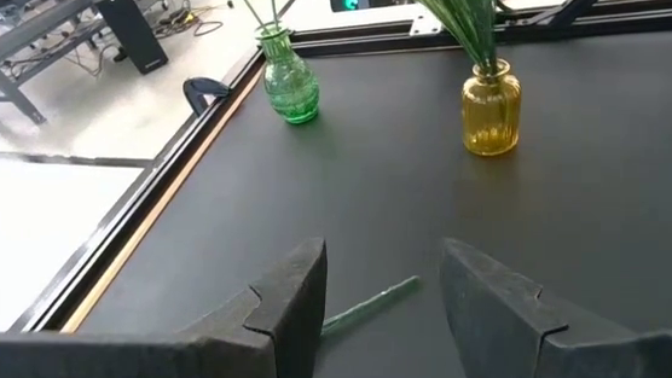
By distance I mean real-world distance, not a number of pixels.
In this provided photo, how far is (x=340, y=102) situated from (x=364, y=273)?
317 mm

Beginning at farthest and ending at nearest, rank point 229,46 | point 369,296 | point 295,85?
point 229,46 > point 295,85 > point 369,296

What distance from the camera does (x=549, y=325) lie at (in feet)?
0.194

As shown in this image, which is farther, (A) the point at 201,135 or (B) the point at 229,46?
(B) the point at 229,46

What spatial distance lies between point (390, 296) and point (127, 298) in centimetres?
29.2

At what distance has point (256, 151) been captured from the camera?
1.876 ft

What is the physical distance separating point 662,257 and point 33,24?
4.405 metres

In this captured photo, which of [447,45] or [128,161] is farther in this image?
[128,161]

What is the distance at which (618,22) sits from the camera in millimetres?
543

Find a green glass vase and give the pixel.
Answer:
[290,81]

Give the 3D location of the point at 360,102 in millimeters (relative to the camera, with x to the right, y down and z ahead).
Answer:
(38, -132, 595)

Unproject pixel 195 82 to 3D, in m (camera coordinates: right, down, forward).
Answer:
(-0.242, -0.183, 0.684)

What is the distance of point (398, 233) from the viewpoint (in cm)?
40.3

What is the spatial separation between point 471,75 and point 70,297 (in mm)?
588

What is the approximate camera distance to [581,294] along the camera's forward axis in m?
0.309

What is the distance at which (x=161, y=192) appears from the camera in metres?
0.554

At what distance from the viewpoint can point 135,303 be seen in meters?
0.430

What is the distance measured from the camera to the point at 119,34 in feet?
11.148
